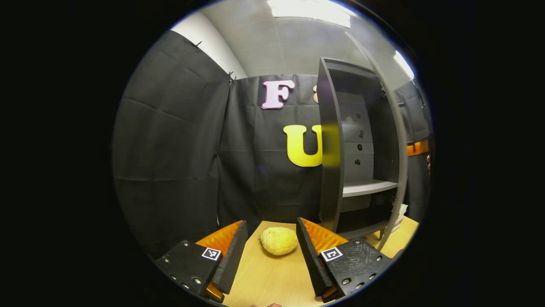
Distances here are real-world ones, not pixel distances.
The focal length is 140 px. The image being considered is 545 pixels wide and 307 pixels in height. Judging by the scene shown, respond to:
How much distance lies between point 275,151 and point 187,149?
56.6 centimetres

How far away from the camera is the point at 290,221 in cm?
84.1

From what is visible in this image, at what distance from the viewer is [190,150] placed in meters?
0.728

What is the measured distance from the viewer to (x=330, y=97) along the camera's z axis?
445 millimetres

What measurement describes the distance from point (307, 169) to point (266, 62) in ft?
8.874

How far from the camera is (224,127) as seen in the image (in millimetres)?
994

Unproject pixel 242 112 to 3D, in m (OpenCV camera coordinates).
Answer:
(-0.227, -0.378, 1.004)

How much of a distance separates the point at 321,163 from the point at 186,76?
1.136 m

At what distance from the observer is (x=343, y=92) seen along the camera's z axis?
70.9 centimetres

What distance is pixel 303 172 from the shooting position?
83.8 centimetres

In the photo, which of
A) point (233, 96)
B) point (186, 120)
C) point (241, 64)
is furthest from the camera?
point (241, 64)

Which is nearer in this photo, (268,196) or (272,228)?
(272,228)

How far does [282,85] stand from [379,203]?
47.46 inches

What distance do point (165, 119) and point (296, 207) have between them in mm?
1012

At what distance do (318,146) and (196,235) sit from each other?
3.420 ft

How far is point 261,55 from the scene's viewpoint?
6.502 ft

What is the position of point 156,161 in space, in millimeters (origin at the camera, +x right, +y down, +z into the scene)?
(-560, 38, 487)

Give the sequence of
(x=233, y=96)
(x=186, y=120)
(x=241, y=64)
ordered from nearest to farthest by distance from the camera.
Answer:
(x=186, y=120)
(x=233, y=96)
(x=241, y=64)

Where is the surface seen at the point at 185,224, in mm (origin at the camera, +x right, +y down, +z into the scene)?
(-500, 459, 573)

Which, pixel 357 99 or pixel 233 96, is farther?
pixel 233 96

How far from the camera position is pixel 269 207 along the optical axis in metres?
0.862

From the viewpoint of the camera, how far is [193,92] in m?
0.734

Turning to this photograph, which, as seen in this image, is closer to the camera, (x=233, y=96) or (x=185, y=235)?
(x=185, y=235)
